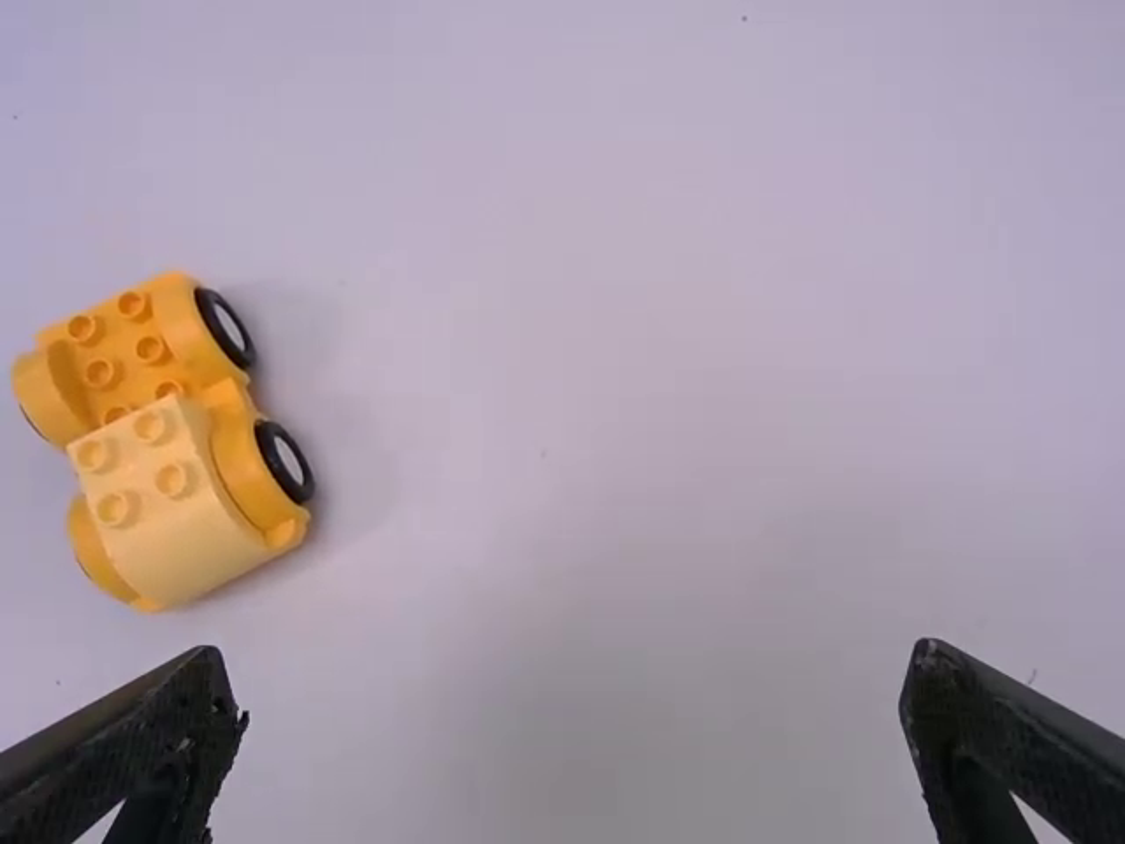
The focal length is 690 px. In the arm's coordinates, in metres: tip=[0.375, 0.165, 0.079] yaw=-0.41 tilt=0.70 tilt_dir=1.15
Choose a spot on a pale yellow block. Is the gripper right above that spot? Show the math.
Pale yellow block: pixel (178, 509)
Spot straight below the gripper: (568, 639)
Gap right in the image ≈ -0.101 m
Gap up in the image ≈ 0.035 m
Image right, in the arm's axes = (cos(yaw), sin(yaw)) = (cos(-0.41), sin(-0.41)) = (0.917, -0.399)
Image up, in the arm's axes = (-sin(yaw), cos(yaw)) = (0.399, 0.917)
Move = gap right × image right + gap up × image up = -0.101 × (0.917, -0.399) + 0.035 × (0.399, 0.917) = (-0.079, 0.072) m
Goal = tip + move = (0.375, 0.165) + (-0.079, 0.072) = (0.296, 0.237) m
Length of the move = √((-0.079)² + 0.072²) = 0.107 m
Lined up (within 0.02 m)? 0.107 ≥ 0.02, so no
